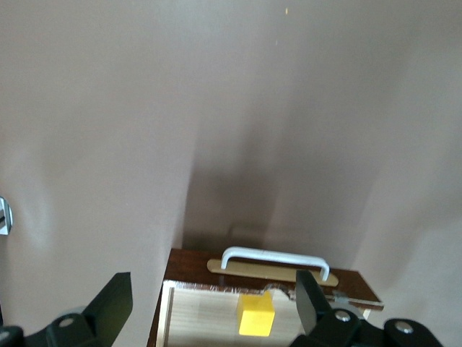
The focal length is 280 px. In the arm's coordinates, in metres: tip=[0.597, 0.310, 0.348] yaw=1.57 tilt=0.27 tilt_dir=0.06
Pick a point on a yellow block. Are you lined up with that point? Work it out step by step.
Yellow block: at (255, 310)
Where the gripper would land: (221, 132)
Error right in the image ≈ 0.048 m
Error up in the image ≈ -0.232 m
Image right, in the arm's axes = (cos(yaw), sin(yaw)) = (cos(1.57), sin(1.57)) = (0.001, 1.000)
Image up, in the arm's axes = (-sin(yaw), cos(yaw)) = (-1.000, 0.001)
Move = error right × image right + error up × image up = 0.048 × (0.001, 1.000) + (-0.232) × (-1.000, 0.001) = (0.232, 0.048) m
New position = tip + move = (0.597, 0.310) + (0.232, 0.048) = (0.829, 0.358) m
Distance to move = √(0.232² + 0.048²) = 0.237 m
Lined up (within 0.02 m)? 0.237 ≥ 0.02, so no
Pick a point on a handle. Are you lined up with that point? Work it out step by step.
Handle: at (258, 254)
Where the gripper would land: (221, 132)
Error right in the image ≈ 0.053 m
Error up in the image ≈ -0.146 m
Image right, in the arm's axes = (cos(yaw), sin(yaw)) = (cos(1.57), sin(1.57)) = (0.001, 1.000)
Image up, in the arm's axes = (-sin(yaw), cos(yaw)) = (-1.000, 0.001)
Move = error right × image right + error up × image up = 0.053 × (0.001, 1.000) + (-0.146) × (-1.000, 0.001) = (0.146, 0.053) m
New position = tip + move = (0.597, 0.310) + (0.146, 0.053) = (0.743, 0.363) m
Distance to move = √(0.146² + 0.053²) = 0.155 m
Lined up (within 0.02 m)? 0.155 ≥ 0.02, so no
